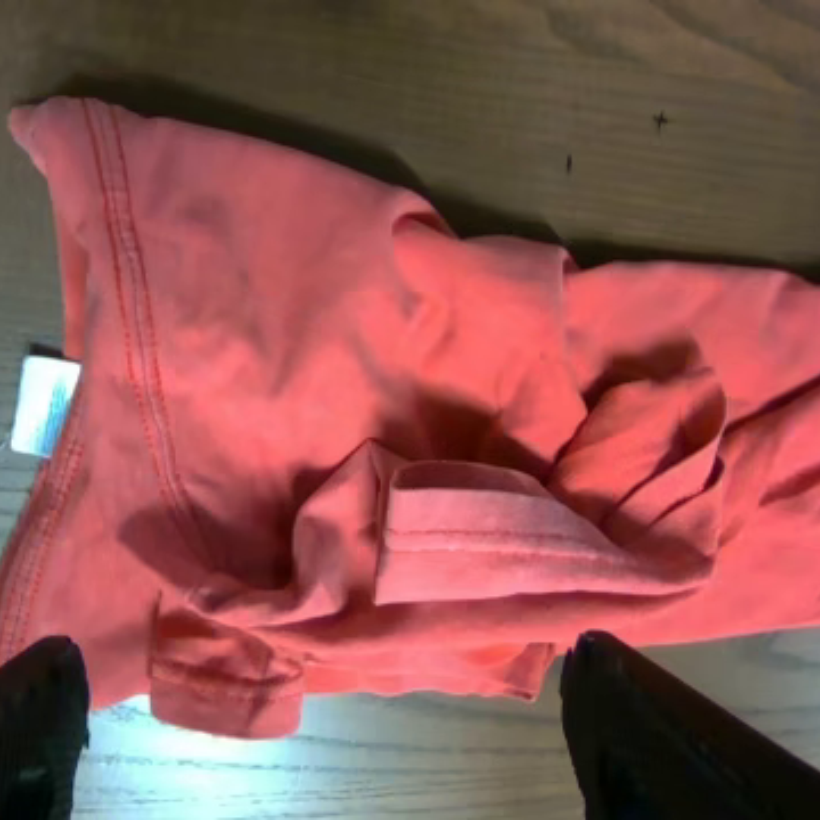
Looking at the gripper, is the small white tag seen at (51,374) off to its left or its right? left
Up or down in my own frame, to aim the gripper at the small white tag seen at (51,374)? down
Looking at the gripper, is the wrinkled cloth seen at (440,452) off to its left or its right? right
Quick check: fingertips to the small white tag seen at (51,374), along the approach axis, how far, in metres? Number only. 0.14
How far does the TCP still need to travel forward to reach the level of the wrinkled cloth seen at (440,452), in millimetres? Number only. 149
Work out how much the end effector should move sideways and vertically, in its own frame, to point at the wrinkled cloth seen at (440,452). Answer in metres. 0.04 right, 0.05 down
